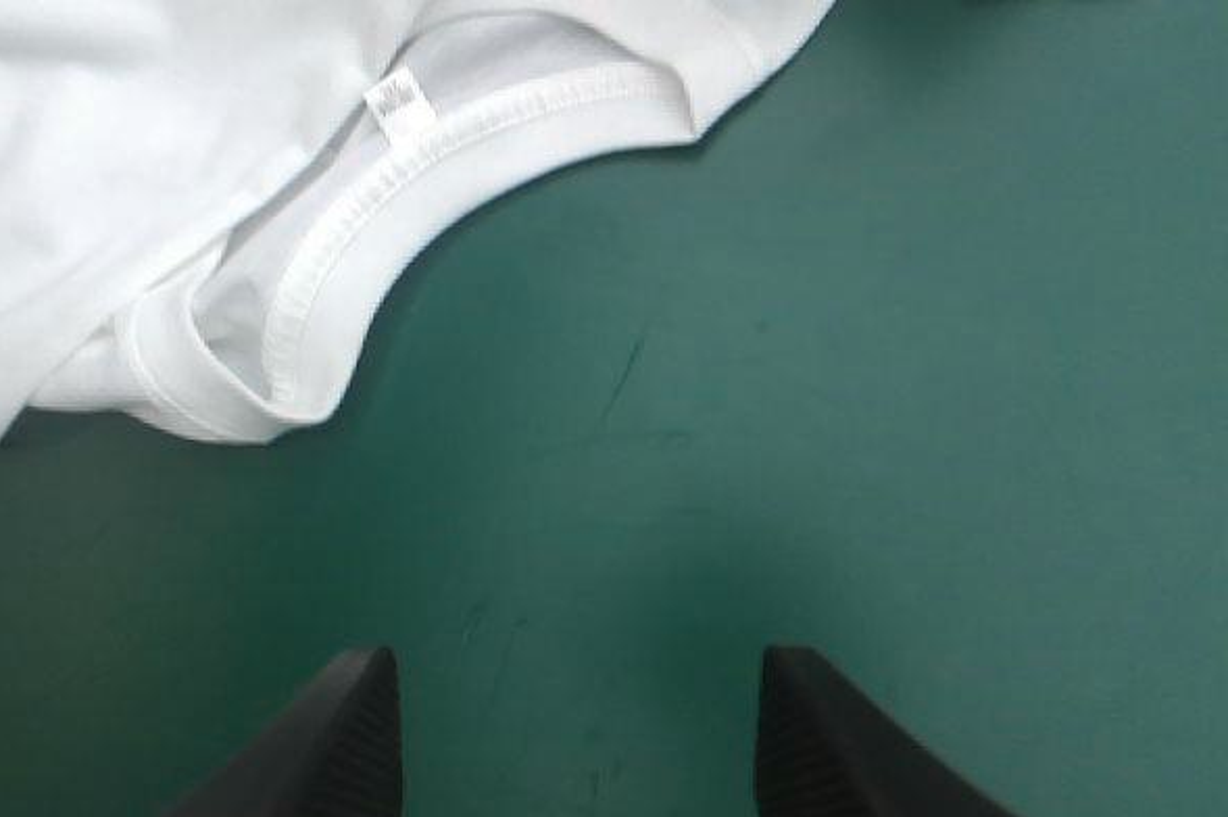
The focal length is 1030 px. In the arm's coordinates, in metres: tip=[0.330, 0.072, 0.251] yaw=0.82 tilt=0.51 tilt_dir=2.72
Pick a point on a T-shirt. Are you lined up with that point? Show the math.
T-shirt: pixel (165, 203)
Where the gripper would land: (668, 639)
Error right in the picture ≈ -0.155 m
Error up in the picture ≈ 0.129 m
Picture right, in the arm's axes = (cos(yaw), sin(yaw)) = (cos(0.82), sin(0.82)) = (0.682, 0.731)
Picture up, in the arm's axes = (-sin(yaw), cos(yaw)) = (-0.731, 0.682)
Move = error right * picture right + error up * picture up = -0.155 * (0.682, 0.731) + 0.129 * (-0.731, 0.682) = (-0.200, -0.025) m
Target = tip + move = (0.330, 0.072) + (-0.200, -0.025) = (0.130, 0.047) m
Distance to move = sqrt((-0.200)^2 + (-0.025)^2) = 0.202 m
Lined up (within 0.02 m)? 0.202 >= 0.02, so no
